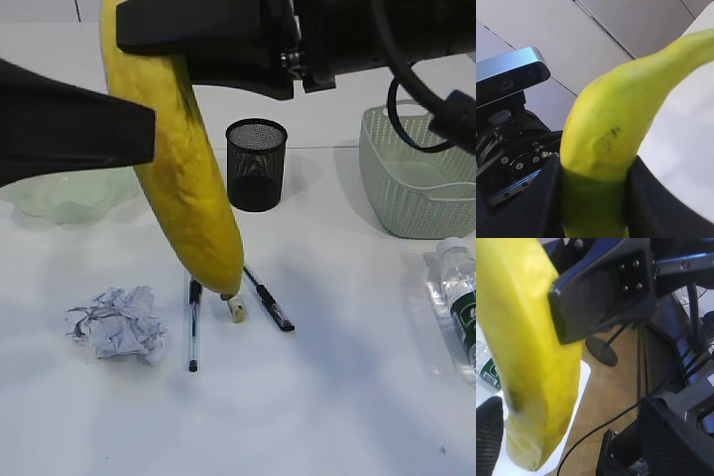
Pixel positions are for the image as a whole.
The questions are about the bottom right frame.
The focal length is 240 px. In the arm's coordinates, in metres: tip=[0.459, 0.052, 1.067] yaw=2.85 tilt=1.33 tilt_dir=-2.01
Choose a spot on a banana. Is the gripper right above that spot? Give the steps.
Banana: pixel (522, 347)
Where the gripper would land: (560, 423)
Error right in the image ≈ -0.038 m
Error up in the image ≈ 0.001 m
Image right, in the arm's axes = (cos(yaw), sin(yaw)) = (cos(2.85), sin(2.85)) = (-0.958, 0.287)
Image up, in the arm's axes = (-sin(yaw), cos(yaw)) = (-0.287, -0.958)
Move = error right × image right + error up × image up = -0.038 × (-0.958, 0.287) + 0.001 × (-0.287, -0.958) = (0.036, -0.012) m
New position = tip + move = (0.459, 0.052) + (0.036, -0.012) = (0.495, 0.040) m
Distance to move = √(0.036² + (-0.012)²) = 0.038 m
Lined up (within 0.02 m)? 0.038 ≥ 0.02, so no
